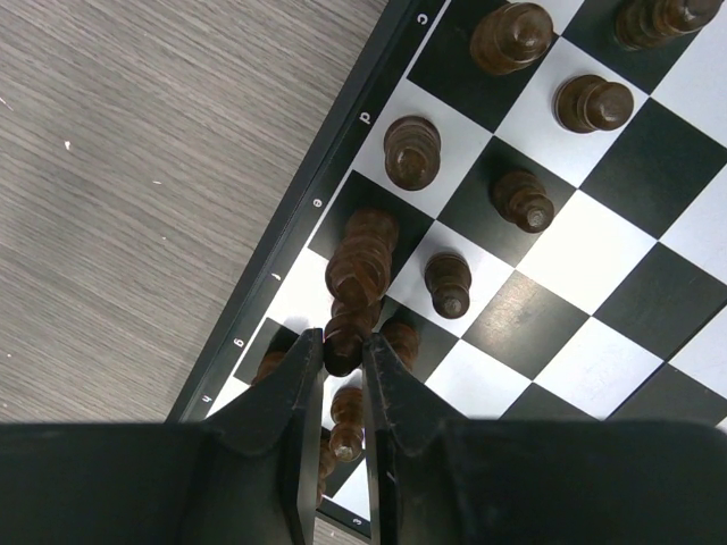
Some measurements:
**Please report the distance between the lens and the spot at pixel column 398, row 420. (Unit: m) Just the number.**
0.077

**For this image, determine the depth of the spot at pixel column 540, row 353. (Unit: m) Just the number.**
0.175

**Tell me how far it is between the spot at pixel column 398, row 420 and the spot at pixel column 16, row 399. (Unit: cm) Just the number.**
23.3

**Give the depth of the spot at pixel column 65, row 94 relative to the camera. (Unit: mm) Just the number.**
175

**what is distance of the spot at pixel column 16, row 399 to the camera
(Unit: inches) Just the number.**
9.0

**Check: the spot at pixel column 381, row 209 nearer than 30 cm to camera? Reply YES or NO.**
YES

